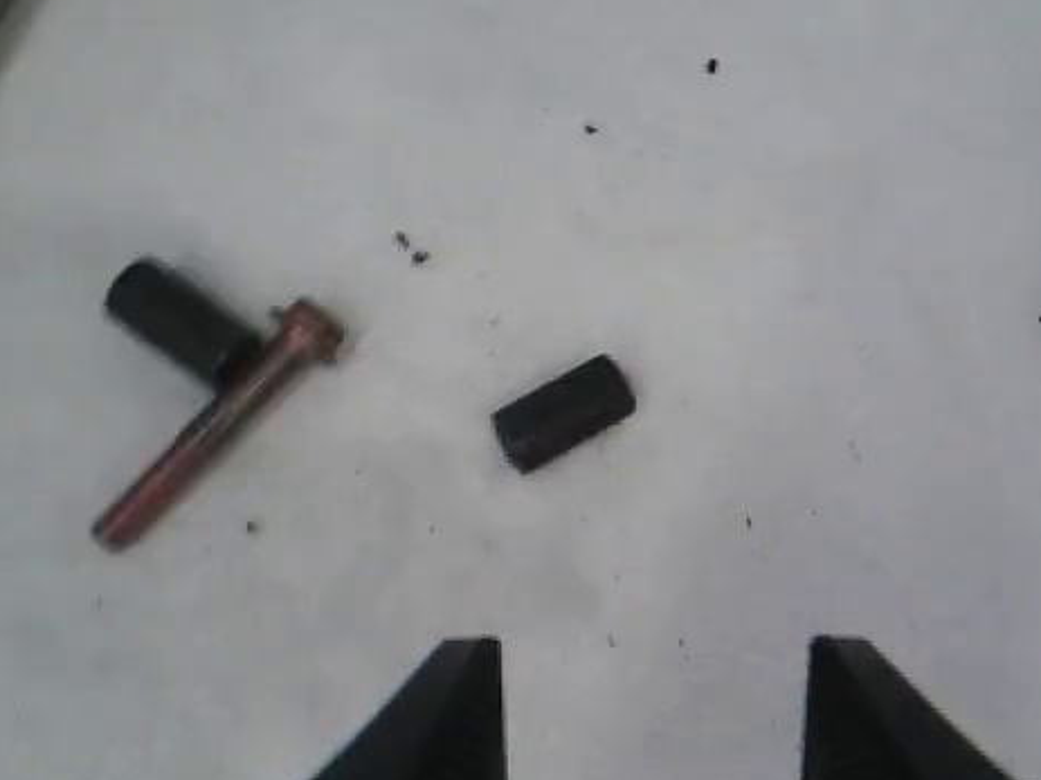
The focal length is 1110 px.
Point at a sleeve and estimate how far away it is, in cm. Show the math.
Pixel: (178, 315)
Endpoints: (118, 274), (240, 365)
Size in the image = √((240 − 118)² + (365 − 274)²) = 152 px
Real size ≈ 3.6 cm
Distance = focal length × real size ÷ size in the image = 1110 × 3.6 ÷ 152 = 26.3 cm
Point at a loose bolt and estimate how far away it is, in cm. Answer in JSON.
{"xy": [214, 430], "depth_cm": 26.3}
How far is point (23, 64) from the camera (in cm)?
28.9
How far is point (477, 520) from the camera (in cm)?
27.5
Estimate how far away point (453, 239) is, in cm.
29.3
